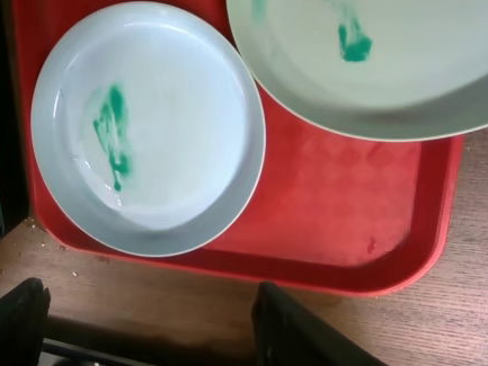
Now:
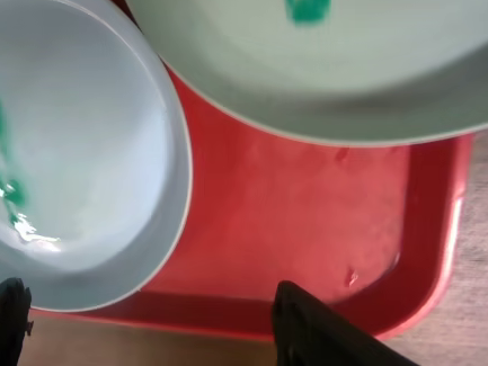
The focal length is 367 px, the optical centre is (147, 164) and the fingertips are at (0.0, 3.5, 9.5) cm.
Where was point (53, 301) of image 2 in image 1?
[135, 248]
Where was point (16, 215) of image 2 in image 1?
[120, 183]
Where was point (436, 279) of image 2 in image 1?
[431, 253]
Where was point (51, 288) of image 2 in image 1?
[136, 241]
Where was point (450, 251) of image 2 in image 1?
[445, 228]
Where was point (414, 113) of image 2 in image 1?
[423, 125]
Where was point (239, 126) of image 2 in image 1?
[301, 126]
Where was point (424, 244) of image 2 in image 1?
[427, 224]
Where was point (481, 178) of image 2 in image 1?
[473, 177]
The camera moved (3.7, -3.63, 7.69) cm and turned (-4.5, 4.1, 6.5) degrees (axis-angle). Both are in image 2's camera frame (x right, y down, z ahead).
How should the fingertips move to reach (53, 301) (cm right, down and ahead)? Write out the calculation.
Match in image 1: (135, 248)
Lens distortion: small
With the camera's turn undone = (135, 248) rotated by (4.5, -4.1, -6.5) degrees = (117, 221)
Shift in y = 221 − 301 = -80 px
Pixels from centre = 221 − 164 = 57 px
Depth = (focal length × move down − pixels from centre × move ahead) / shift = (367 × (-3.63) − 57 × 7.69) / (-80) = (-1332.21 − 438.33) / (-80) = -1770.54 / (-80) = 22.1 cm
Right of the camera = (x − centre x) × depth / focal length = (53 − 147) × 22.1 / 367 = -5.7 cm
Down from the camera = (y − centre y) × depth / focal length = (301 − 164) × 22.1 / 367 = 8.2 cm
Offset = (right, down, depth) − fingertips = (-5.7, 8.2, 22.1) − (0.0, 3.5, 9.5) = (-5.7, 4.7, 12.6) cm
Would closing now pinch that exact spot? no
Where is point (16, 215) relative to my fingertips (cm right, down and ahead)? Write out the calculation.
Match in image 1: (120, 183)
Lens distortion: small
With the camera's turn undone = (120, 183) rotated by (4.5, -4.1, -6.5) degrees = (94, 159)
Shift in x = 94 − 16 = 78 px
Pixels from centre = 94 − 147 = -53 px
Depth = (focal length × move right − pixels from centre × move ahead) / shift = (367 × 3.7 − (-53) × 7.69) / 78 = (1357.9 − (-407.57)) / 78 = 1765.47 / 78 = 22.6 cm
Right of the camera = (x − centre x) × depth / focal length = (16 − 147) × 22.6 / 367 = -8.1 cm
Down from the camera = (y − centre y) × depth / focal length = (215 − 164) × 22.6 / 367 = 3.1 cm
Offset = (right, down, depth) − fingertips = (-8.1, 3.1, 22.6) − (0.0, 3.5, 9.5) = (-8.1, -0.4, 13.1) cm
Would closing now pinch that exact spot? no
